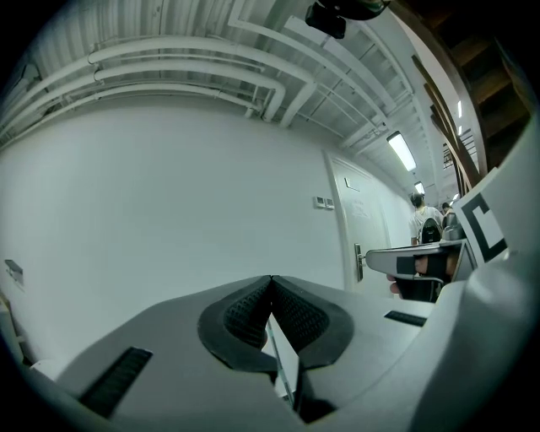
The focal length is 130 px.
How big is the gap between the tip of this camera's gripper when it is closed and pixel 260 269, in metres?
0.57

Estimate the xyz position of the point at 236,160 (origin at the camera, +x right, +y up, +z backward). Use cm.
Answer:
(-22.1, 34.8, -76.5)

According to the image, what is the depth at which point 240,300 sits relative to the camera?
0.226 feet

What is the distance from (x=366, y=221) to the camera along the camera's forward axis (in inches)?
49.93

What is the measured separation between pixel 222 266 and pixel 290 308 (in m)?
0.57

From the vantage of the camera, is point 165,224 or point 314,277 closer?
point 165,224

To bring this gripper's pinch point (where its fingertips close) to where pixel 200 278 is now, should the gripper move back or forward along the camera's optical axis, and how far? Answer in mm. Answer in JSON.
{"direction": "forward", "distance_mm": 392}

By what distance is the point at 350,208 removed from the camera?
1.18m

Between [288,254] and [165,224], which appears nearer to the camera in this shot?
[165,224]

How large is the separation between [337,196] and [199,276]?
1.19 metres

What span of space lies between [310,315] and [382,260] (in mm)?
152

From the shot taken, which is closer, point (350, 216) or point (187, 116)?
point (187, 116)

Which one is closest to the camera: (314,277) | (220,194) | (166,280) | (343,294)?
(343,294)

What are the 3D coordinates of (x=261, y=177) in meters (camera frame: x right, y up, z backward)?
(-0.059, 0.243, -0.807)

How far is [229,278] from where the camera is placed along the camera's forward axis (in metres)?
0.55

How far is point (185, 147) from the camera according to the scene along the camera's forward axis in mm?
641

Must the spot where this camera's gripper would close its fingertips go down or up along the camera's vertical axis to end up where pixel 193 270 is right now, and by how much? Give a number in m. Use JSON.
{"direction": "down", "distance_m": 0.202}

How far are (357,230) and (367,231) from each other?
0.24m

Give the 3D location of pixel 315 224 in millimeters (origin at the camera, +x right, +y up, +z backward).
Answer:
(327, -68, -892)

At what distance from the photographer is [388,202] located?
6.244ft

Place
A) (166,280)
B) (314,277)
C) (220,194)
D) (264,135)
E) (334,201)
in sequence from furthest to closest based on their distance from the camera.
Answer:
(334,201) > (264,135) > (314,277) > (220,194) > (166,280)

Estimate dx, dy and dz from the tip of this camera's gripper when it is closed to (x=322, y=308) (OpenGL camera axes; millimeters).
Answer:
(21, 2, 52)

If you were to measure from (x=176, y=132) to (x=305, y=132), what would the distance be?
1.26m

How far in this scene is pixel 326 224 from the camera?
93.5cm

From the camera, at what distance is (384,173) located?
243.7 centimetres

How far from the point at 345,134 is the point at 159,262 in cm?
231.1

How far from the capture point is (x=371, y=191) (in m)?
1.61
